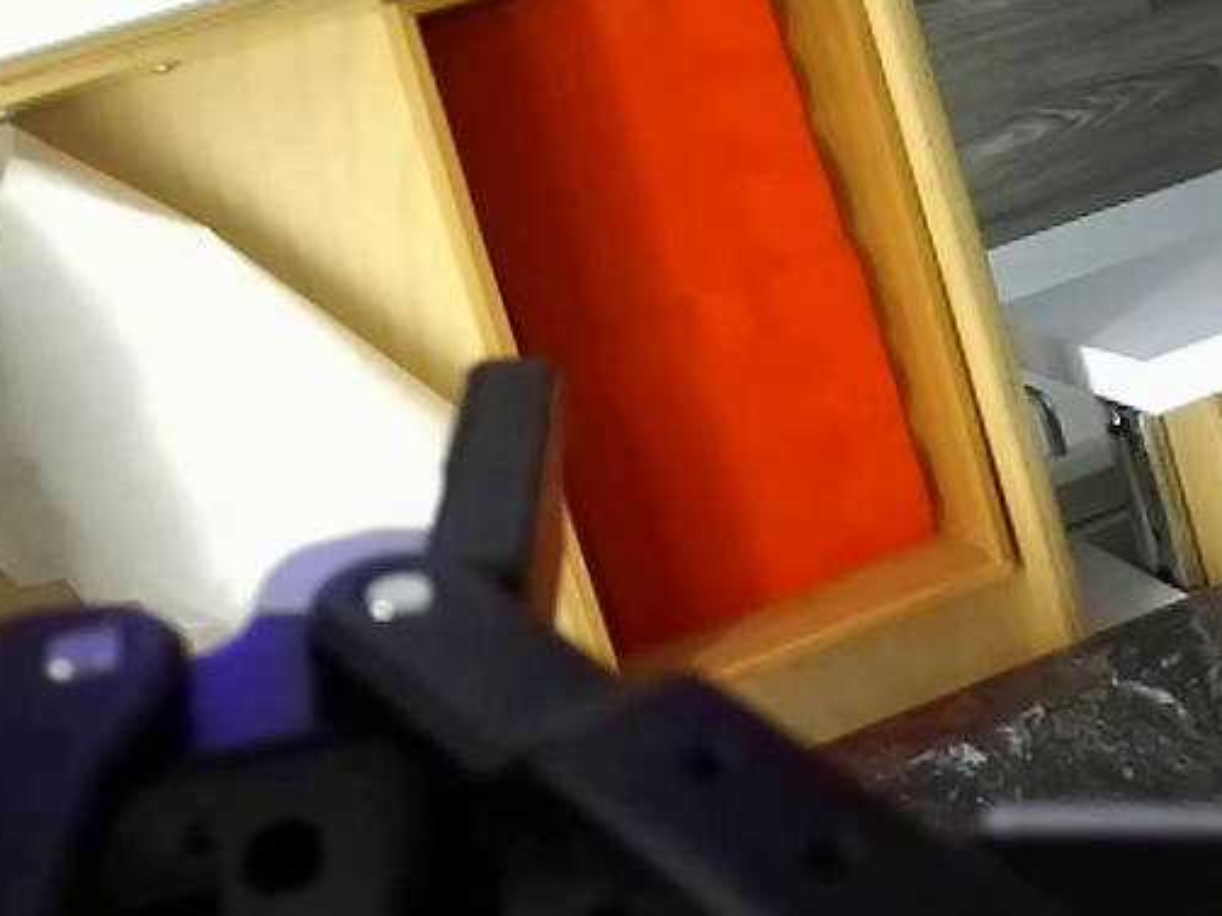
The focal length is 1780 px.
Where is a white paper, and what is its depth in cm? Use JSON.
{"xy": [178, 433], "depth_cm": 62.0}
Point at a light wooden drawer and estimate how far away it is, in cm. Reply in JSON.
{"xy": [210, 61], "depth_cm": 61.5}
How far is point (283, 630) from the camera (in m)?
0.119
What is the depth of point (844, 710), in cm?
62.1
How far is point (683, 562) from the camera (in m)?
0.663
